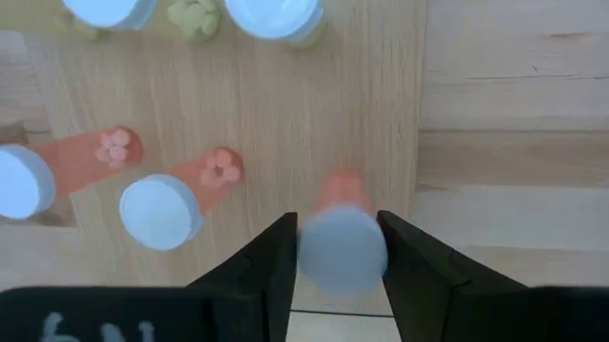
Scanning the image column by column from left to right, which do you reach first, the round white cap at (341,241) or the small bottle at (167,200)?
The small bottle.
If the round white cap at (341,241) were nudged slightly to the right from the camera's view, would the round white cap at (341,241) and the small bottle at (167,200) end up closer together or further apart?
Further apart.
